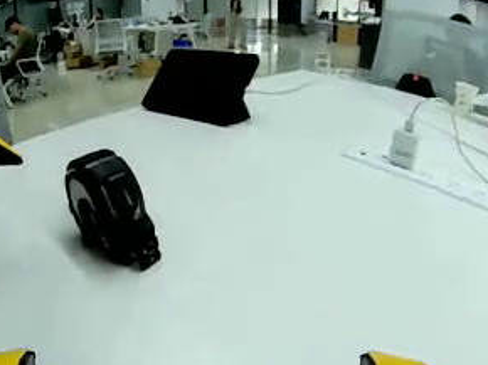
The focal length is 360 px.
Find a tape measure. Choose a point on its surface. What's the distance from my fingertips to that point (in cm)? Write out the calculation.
Where the fingertips would meet: at (209, 344), depth ≈ 12.5 cm
Tape measure: at (115, 207), depth ≈ 28.2 cm
Ahead = object depth − fingertip depth = 28.2 − 12.5 = 15.7 cm
Right of the fingertips ≈ -7.2 cm
Down from the fingertips ≈ -4.1 cm
Total distance = √(ahead² + right² + down²) = √(15.7² + (-7.2)² + (-4.1)²) = 17.8 cm
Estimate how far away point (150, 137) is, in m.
0.585
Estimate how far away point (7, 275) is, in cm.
28.8
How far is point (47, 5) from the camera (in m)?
5.119
